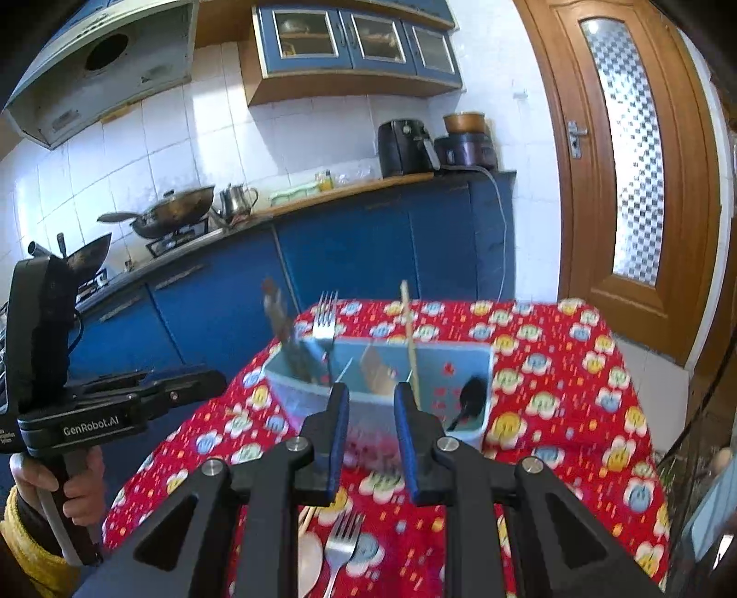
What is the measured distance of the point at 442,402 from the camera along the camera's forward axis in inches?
9.79

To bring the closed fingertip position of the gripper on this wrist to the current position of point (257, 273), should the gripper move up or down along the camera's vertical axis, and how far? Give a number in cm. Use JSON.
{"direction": "up", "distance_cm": 16.2}

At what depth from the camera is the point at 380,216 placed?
2.892 feet

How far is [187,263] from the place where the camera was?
603 millimetres

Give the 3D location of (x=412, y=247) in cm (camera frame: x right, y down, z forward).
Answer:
(15.8, -26.2, 100.1)

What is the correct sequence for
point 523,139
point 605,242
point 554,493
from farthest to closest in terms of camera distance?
1. point 523,139
2. point 605,242
3. point 554,493

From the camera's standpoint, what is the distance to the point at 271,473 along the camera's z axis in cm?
6.4

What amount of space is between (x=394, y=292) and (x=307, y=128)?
2.924ft

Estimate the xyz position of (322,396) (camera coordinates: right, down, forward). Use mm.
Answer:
(-35, 57, 202)

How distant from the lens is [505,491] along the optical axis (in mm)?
62

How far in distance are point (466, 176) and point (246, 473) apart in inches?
48.71

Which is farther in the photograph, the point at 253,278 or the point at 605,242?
the point at 605,242

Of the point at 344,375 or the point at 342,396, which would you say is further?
the point at 344,375

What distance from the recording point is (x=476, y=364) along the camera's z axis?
21.2cm

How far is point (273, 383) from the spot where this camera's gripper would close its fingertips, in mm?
137

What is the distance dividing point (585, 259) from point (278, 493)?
1539 mm

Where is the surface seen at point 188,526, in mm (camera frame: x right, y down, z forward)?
(-45, 52, 45)

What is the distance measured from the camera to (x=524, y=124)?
0.996 m

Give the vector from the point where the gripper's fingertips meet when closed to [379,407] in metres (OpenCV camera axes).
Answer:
(0.006, 0.023, 0.055)

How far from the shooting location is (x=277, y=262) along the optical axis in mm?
746

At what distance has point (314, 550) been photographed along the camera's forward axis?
0.547 feet

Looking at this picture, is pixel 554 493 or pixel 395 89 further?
pixel 395 89

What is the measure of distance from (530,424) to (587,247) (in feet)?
4.234

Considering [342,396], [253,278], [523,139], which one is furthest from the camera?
[523,139]

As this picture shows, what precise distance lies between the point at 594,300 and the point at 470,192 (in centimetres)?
83.5

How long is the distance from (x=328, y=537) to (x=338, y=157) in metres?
1.426

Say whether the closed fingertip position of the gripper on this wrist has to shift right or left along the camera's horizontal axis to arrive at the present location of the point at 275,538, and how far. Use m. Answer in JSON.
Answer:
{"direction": "left", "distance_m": 0.021}
